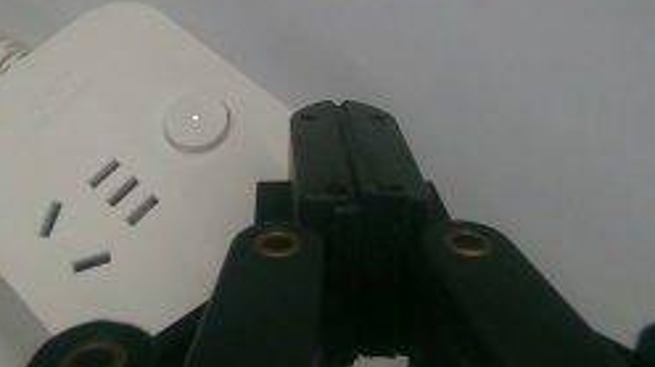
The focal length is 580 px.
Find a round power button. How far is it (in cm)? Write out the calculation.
Location: (194, 122)
Edge pixels: (165, 121), (228, 121)
Span in the image = 228 − 165 = 63 px
Actual span ≈ 1.4 cm
Distance from the camera = focal length × actual span ÷ span in the image = 580 × 1.4 ÷ 63 = 12.9 cm
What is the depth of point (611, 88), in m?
0.168
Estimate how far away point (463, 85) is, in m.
0.170
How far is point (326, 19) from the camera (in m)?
0.184
